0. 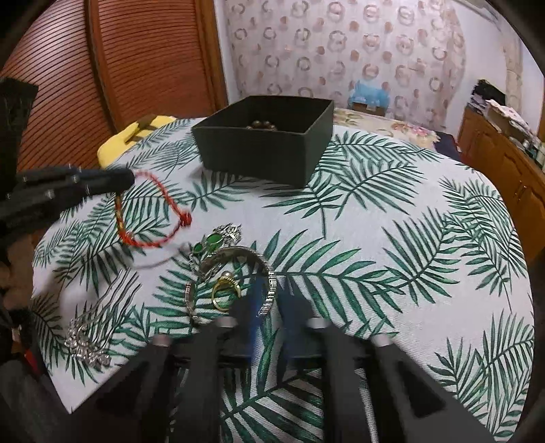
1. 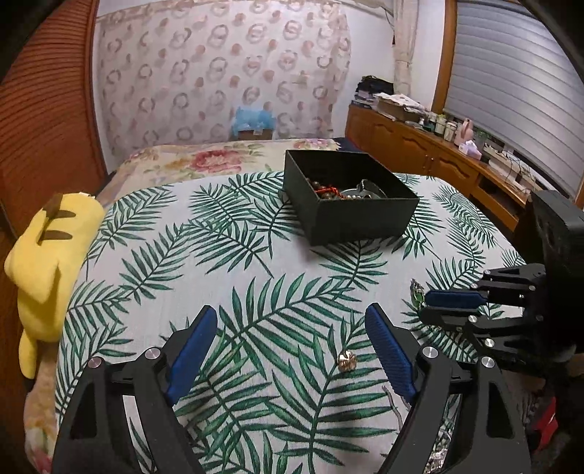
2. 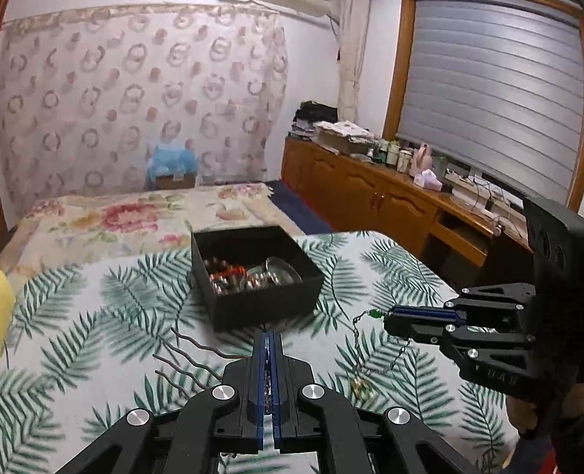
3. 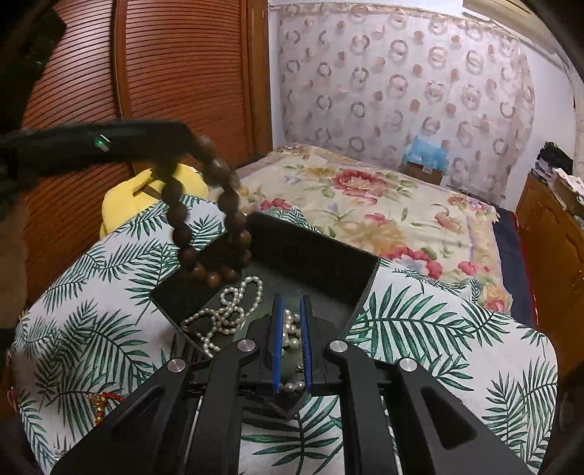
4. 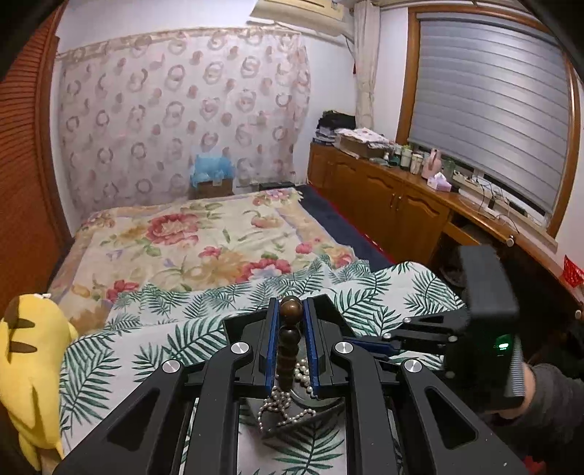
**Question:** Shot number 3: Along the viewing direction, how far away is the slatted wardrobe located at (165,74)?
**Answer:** about 59.4cm

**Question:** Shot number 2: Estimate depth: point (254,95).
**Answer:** about 200.7cm

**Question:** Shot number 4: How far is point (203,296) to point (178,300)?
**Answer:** about 8.1cm

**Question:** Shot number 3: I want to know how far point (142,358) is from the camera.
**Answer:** about 15.3cm

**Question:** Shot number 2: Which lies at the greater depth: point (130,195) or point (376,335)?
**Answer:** point (130,195)

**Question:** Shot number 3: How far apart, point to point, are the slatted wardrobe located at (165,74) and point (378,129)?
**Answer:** about 164.9cm

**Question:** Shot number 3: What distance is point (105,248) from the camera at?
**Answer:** about 27.3cm

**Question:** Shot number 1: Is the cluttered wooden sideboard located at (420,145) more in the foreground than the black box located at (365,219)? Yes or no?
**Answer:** no

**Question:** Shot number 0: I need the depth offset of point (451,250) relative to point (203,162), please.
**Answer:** about -9.7cm

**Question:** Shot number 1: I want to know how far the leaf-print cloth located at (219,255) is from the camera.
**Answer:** about 21.1cm

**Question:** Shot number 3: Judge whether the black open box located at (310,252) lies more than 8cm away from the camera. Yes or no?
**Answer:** yes

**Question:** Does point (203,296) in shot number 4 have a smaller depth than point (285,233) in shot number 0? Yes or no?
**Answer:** no

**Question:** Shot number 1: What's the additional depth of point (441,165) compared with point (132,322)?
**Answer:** about 101.7cm

